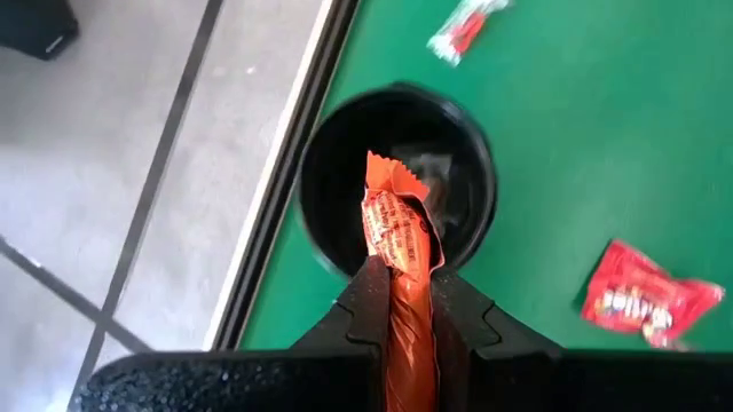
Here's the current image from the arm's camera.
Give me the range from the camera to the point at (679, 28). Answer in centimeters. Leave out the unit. 31.0
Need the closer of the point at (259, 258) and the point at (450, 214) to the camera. point at (450, 214)
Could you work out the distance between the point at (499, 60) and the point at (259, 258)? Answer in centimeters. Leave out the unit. 32.6
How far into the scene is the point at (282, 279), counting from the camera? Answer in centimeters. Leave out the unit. 42.0
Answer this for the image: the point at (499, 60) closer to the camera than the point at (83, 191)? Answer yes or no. yes
